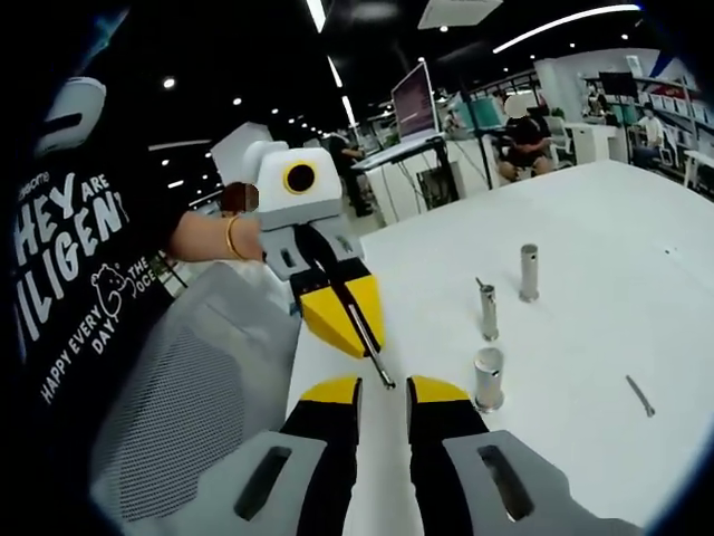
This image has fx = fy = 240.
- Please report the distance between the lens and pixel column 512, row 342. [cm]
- 19.9 centimeters
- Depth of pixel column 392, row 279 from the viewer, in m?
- 0.382 meters
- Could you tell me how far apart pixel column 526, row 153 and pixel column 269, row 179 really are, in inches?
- 97.8 inches
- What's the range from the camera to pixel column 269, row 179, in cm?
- 16.1 centimeters
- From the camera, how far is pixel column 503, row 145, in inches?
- 75.7 inches
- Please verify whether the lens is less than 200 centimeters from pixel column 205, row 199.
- nope
